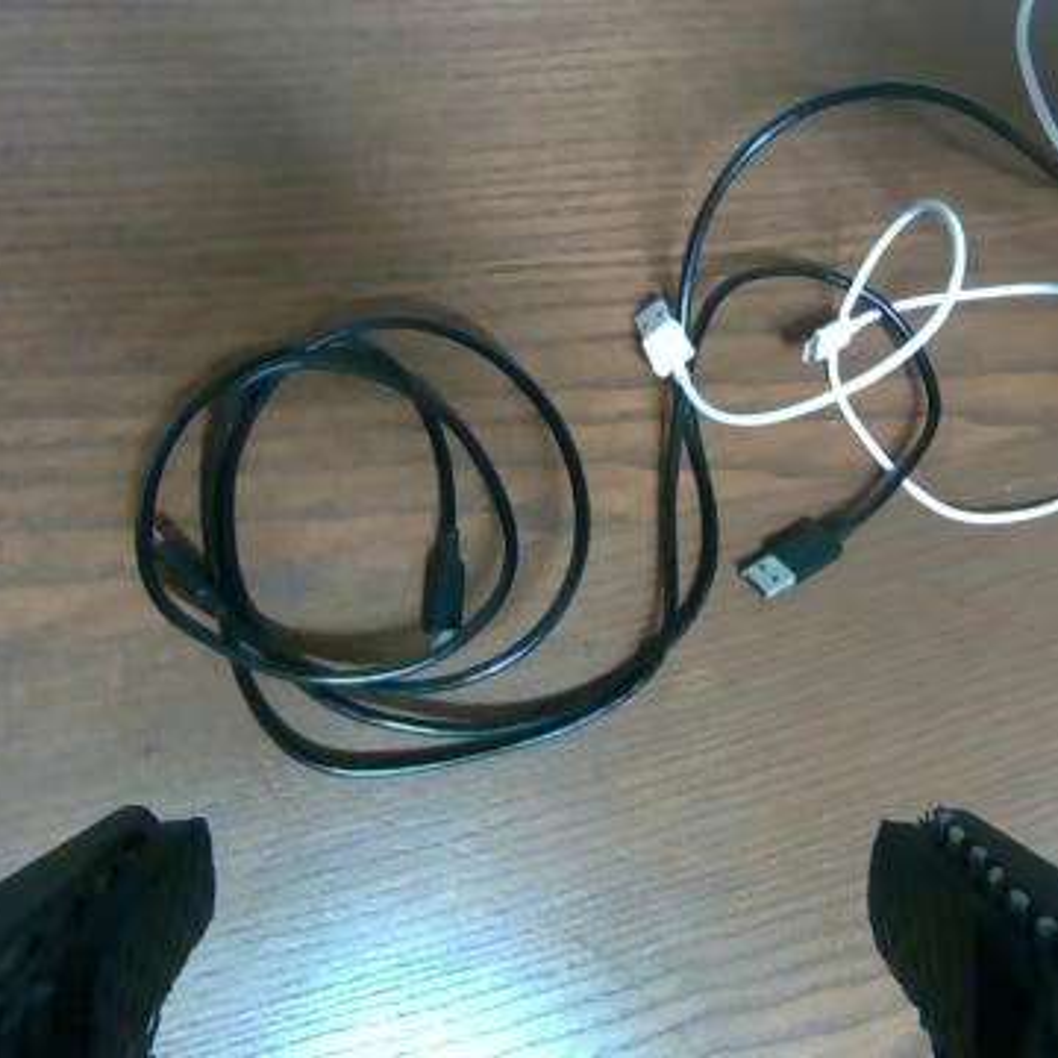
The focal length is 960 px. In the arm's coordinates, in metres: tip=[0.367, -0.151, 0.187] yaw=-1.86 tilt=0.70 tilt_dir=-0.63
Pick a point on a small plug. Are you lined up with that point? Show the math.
Small plug: pixel (797, 553)
Going straight down, the gripper lands at: (363, 772)
Gap right in the picture ~ 0.139 m
Gap up in the picture ~ 0.072 m
Picture right, in the arm's axes = (cos(yaw), sin(yaw)) = (cos(-1.86), sin(-1.86)) = (-0.285, -0.958)
Picture up, in the arm's axes = (-sin(yaw), cos(yaw)) = (0.958, -0.285)
Move = gap right * picture right + gap up * picture up = 0.139 * (-0.285, -0.958) + 0.072 * (0.958, -0.285) = (0.029, -0.154) m
New position = tip + move = (0.367, -0.151) + (0.029, -0.154) = (0.396, -0.305) m
Length of the move = sqrt(0.029**2 + (-0.154)**2) = 0.157 m
Lined up (within 0.02 m)? 0.157 >= 0.02, so no
